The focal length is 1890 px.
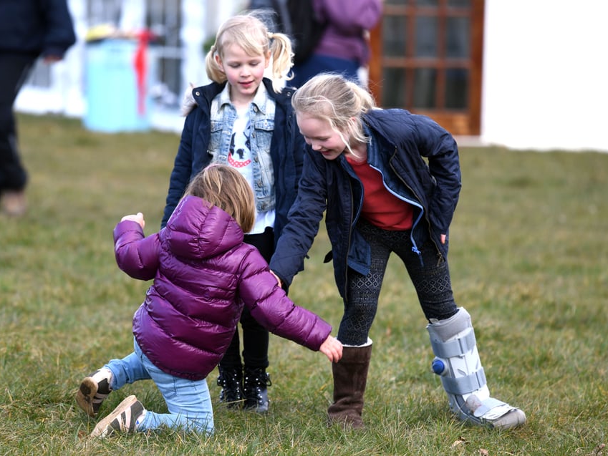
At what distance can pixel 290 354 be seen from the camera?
8.69m

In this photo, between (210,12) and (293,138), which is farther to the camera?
(210,12)

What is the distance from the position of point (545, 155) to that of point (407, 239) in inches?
691

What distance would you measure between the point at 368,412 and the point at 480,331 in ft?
7.78

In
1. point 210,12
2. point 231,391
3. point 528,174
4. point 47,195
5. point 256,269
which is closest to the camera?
point 256,269

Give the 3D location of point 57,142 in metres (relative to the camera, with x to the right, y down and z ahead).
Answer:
(-3.12, -1.08, 23.84)

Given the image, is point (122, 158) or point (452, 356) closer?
point (452, 356)

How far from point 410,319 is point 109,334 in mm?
1841

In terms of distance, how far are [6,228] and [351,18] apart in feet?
9.68

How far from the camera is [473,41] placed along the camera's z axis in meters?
26.3

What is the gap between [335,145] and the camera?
6.35 m

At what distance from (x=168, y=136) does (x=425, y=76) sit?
3777 mm

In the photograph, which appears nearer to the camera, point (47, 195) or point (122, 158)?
point (47, 195)

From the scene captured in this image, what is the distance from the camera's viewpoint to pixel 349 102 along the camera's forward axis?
6.37 meters

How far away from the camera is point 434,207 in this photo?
21.9 feet

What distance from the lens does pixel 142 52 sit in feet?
86.2

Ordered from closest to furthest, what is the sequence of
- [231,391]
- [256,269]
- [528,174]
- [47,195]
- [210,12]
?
1. [256,269]
2. [231,391]
3. [47,195]
4. [528,174]
5. [210,12]

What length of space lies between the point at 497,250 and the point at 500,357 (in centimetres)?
495

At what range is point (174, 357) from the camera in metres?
6.33

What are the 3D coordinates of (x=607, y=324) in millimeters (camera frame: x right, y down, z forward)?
(1573, 501, 9784)

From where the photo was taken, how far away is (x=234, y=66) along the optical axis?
6967 mm

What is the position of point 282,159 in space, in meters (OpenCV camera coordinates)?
(-0.08, -0.26, 7.06)

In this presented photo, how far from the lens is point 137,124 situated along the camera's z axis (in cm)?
2706
